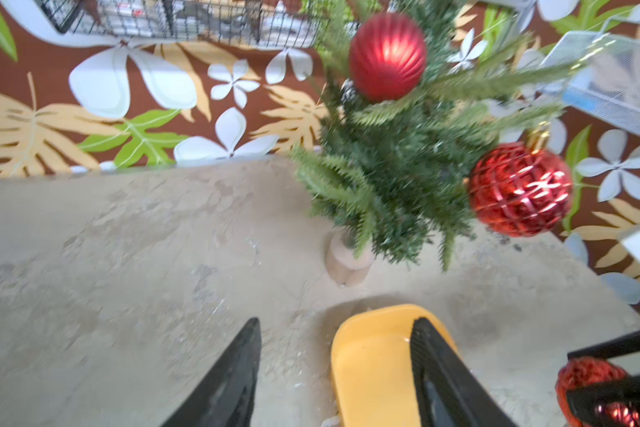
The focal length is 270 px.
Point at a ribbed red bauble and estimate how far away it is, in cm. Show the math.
Location: (387, 57)
Opposite edges: (348, 57), (426, 57)
Apparent size = 426 - 348 = 78 px
True size ≈ 5.4 cm
Depth = focal length × true size / apparent size = 270 × 5.4 / 78 = 18.7 cm
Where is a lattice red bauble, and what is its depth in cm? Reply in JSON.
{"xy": [519, 190], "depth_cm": 15.6}
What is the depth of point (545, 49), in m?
0.691
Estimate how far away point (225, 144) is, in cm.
63.6
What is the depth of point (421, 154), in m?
0.277
